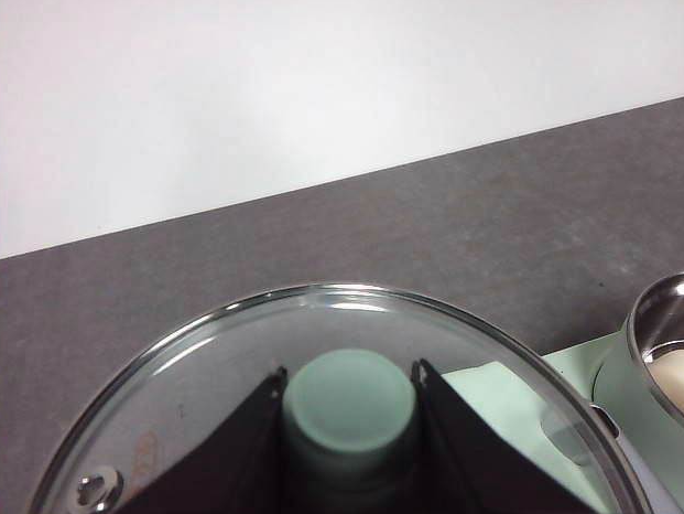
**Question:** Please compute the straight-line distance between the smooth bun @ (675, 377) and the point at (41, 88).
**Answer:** 62.5 cm

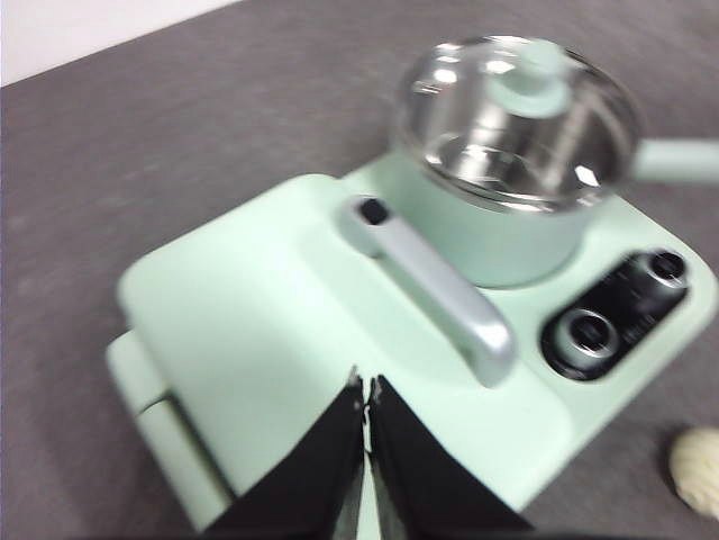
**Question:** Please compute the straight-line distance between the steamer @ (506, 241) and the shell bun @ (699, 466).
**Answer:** 18.9 cm

